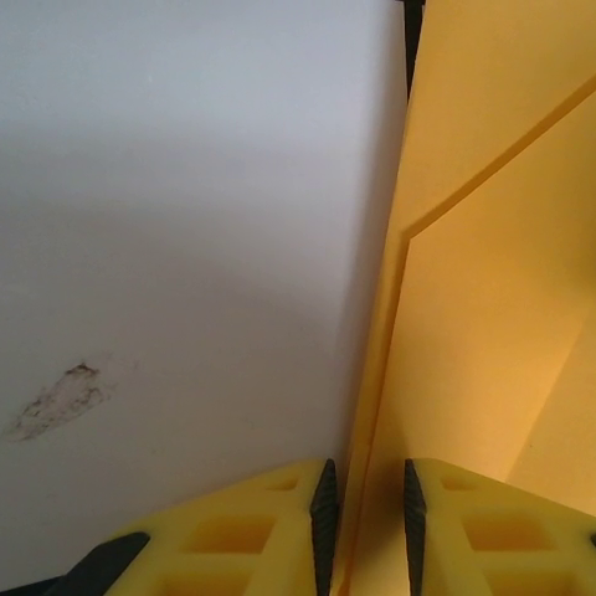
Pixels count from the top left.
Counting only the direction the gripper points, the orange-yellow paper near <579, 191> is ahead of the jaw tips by 40 millimeters.
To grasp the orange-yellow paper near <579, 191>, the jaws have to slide right.
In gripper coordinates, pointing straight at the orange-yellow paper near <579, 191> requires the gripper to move up.
